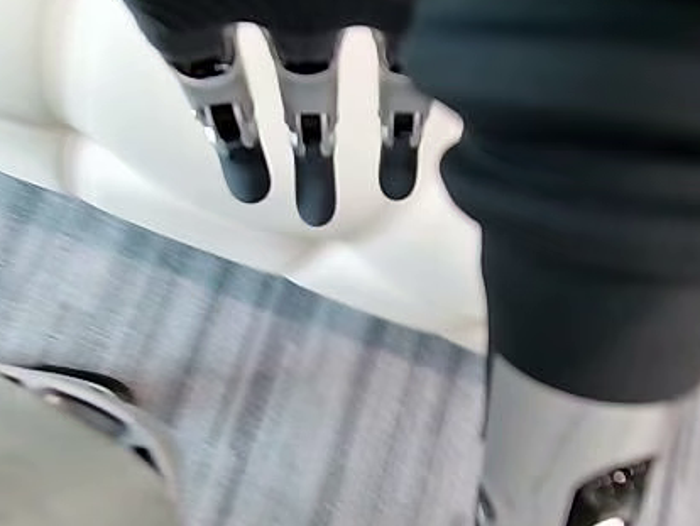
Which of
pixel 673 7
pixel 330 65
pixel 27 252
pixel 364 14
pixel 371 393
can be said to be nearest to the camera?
pixel 673 7

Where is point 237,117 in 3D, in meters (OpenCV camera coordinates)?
(-0.030, -0.039, 0.141)

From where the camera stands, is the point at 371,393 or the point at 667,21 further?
the point at 371,393

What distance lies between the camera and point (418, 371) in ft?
2.15

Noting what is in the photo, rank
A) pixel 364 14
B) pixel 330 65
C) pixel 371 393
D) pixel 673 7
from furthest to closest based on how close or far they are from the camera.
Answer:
1. pixel 371 393
2. pixel 330 65
3. pixel 364 14
4. pixel 673 7

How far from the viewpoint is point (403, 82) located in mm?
124

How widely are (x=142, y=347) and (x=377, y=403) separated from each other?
28.1 centimetres

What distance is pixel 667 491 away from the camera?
0.82 meters

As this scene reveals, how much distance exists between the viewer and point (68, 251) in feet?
1.71

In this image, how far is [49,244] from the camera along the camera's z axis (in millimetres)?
515

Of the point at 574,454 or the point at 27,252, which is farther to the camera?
the point at 27,252

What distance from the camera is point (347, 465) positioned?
59.8 cm

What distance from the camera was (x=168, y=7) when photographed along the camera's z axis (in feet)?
0.25

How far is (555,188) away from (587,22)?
0.01 meters

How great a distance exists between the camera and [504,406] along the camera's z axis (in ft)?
0.22

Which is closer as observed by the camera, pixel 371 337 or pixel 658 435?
pixel 658 435

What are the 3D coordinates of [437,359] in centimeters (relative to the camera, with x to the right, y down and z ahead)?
(11.7, 12.9, 67.1)

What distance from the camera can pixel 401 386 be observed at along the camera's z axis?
644mm

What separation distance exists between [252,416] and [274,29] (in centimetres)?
53.8

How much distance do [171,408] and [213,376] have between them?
0.05m

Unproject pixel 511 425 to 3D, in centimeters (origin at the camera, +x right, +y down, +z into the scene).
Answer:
(2.2, 2.2, 6.7)

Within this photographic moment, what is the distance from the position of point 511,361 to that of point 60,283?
0.54 meters

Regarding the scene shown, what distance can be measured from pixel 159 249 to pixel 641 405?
552 millimetres
